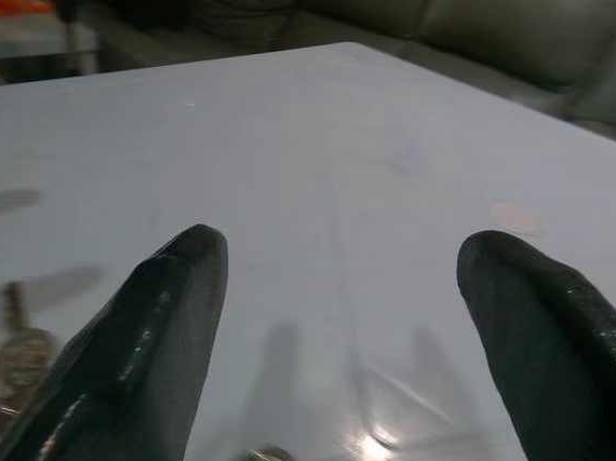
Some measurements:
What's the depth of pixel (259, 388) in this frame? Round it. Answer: 8 inches
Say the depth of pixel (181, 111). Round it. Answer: 16 inches
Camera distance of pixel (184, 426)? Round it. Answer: 3 inches
